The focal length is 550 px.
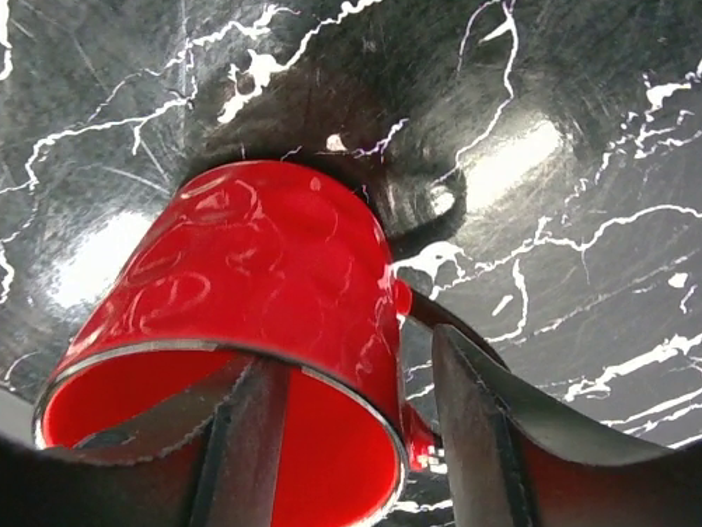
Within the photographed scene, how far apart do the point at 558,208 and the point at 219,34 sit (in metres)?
0.120

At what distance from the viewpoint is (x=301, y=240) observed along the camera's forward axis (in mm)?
141

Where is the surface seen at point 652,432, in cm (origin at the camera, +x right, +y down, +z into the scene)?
(14.4, 8.1, 25.6)

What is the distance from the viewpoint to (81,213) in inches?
7.60

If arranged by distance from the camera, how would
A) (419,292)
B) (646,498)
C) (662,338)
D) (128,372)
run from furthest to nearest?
1. (662,338)
2. (419,292)
3. (128,372)
4. (646,498)

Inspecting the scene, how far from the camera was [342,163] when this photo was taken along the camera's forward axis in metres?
0.177

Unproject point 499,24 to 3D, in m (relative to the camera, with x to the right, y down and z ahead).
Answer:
(0.041, -0.065, 0.149)

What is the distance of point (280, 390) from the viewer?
0.125 metres

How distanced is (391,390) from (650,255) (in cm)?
12.3

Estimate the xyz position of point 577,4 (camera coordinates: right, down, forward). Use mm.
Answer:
(61, -69, 145)

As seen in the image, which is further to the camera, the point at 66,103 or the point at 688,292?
the point at 688,292

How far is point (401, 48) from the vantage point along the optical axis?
0.505ft

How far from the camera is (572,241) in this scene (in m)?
0.191

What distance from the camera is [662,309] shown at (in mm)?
208

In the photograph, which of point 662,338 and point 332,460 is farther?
point 662,338

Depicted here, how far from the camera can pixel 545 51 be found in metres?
0.152

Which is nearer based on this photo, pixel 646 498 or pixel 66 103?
pixel 646 498

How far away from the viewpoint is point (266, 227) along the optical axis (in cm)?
14.1

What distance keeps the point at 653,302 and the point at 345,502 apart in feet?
0.460

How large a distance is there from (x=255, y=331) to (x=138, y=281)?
0.116 feet

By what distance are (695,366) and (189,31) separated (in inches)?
9.15

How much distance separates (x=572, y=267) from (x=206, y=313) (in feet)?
0.457

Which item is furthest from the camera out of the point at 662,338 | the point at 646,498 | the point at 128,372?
the point at 662,338
